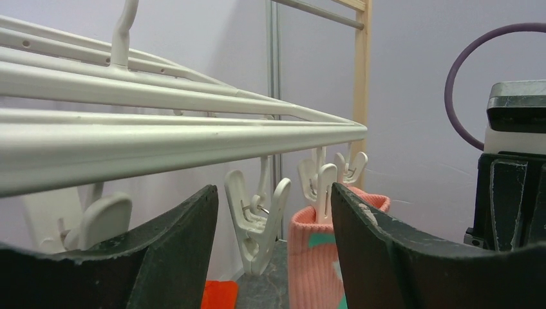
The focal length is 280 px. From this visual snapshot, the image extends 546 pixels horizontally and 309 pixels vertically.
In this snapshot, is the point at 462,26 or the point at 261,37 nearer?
the point at 462,26

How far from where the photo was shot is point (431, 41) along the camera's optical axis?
0.635 m

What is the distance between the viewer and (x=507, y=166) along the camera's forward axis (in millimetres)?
213

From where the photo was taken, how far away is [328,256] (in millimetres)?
197

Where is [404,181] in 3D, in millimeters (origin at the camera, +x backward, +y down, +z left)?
(-720, 68, -330)

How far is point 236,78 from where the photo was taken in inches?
27.05

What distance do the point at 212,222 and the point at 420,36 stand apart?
700 millimetres

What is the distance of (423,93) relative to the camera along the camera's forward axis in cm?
66.2

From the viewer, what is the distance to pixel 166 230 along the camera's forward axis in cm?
8.5

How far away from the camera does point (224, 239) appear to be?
26.84 inches

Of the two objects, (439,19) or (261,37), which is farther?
(261,37)

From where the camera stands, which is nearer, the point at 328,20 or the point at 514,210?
the point at 514,210

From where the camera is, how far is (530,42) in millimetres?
558

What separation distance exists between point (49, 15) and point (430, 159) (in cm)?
77.6

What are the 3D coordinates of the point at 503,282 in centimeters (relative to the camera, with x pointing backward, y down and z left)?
(-4.0, 1.8, -3.3)

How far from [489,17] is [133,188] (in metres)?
0.776

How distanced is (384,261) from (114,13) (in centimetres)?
52.1

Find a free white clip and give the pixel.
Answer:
(256,219)
